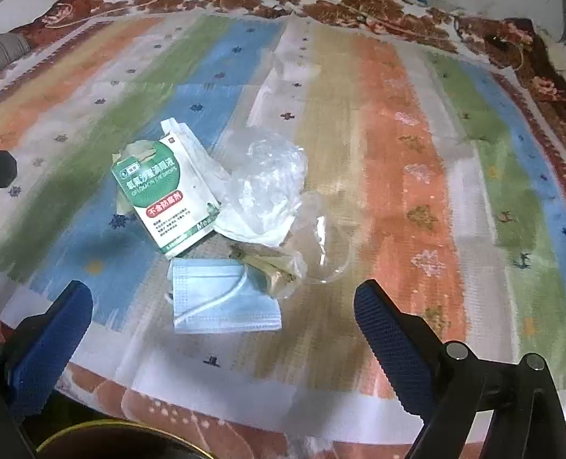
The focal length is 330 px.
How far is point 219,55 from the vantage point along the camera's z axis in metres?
0.582

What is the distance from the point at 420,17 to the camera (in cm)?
79.5

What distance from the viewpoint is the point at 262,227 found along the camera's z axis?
26.8cm

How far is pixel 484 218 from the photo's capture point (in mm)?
375

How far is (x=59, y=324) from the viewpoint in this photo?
8.3 cm

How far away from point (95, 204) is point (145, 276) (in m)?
0.123

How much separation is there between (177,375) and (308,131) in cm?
34.5

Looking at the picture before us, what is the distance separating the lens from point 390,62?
635 millimetres

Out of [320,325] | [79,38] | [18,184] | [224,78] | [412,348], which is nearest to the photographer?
[412,348]

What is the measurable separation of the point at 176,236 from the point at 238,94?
30.4 centimetres

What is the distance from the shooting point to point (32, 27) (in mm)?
723

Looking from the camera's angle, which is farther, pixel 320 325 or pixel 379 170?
pixel 379 170

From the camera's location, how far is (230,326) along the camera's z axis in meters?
0.257

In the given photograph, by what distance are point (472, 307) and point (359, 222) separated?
0.160 metres

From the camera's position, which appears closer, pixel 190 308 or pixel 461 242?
pixel 190 308

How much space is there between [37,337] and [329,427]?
22.0 cm

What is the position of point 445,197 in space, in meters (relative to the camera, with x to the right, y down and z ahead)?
(0.214, -0.036, 0.390)

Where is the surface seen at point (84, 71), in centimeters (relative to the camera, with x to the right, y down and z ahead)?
(-41.4, -33.5, 54.3)

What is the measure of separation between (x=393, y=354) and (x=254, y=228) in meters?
0.189

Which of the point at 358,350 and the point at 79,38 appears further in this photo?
the point at 79,38

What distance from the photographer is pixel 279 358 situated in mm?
252

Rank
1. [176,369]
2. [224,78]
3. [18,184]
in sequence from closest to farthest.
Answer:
1. [176,369]
2. [18,184]
3. [224,78]

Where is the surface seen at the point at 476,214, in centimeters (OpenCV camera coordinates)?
(25.8, -1.3, 37.8)
